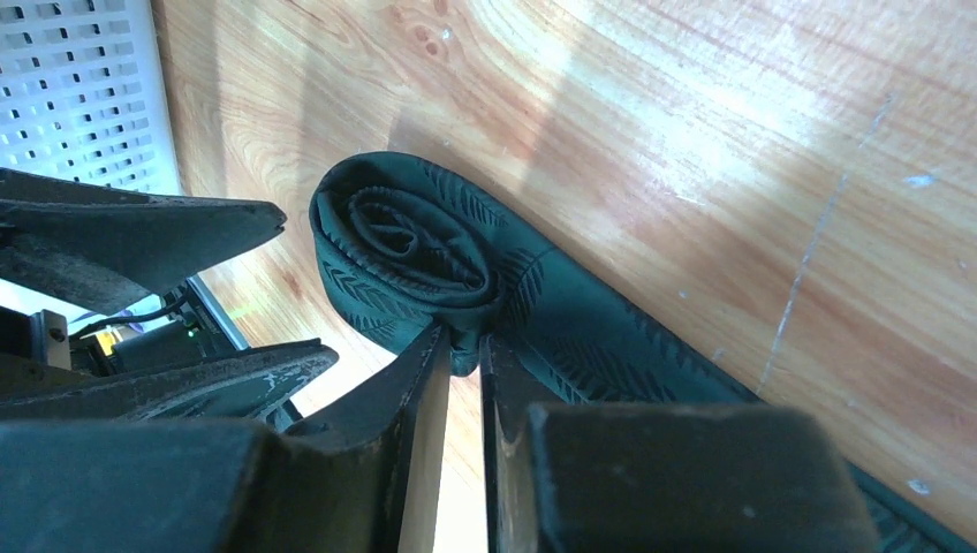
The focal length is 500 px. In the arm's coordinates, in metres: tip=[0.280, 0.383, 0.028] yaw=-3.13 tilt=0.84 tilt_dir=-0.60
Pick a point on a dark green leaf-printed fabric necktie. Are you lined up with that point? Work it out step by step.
Dark green leaf-printed fabric necktie: pixel (432, 256)
Spot straight below the gripper: (463, 333)
Offset right in the image ≈ -0.007 m
Offset up in the image ≈ 0.025 m
Image right, in the arm's axes = (cos(yaw), sin(yaw)) = (cos(-3.13), sin(-3.13)) = (-1.000, -0.012)
Image up, in the arm's axes = (-sin(yaw), cos(yaw)) = (0.012, -1.000)
Move = offset right · image right + offset up · image up = -0.007 · (-1.000, -0.012) + 0.025 · (0.012, -1.000) = (0.007, -0.025) m
Goal = tip + move = (0.280, 0.383) + (0.007, -0.025) = (0.287, 0.358) m
Length of the move = √(0.007² + (-0.025)²) = 0.026 m
Lined up (within 0.02 m)? 0.026 ≥ 0.02, so no
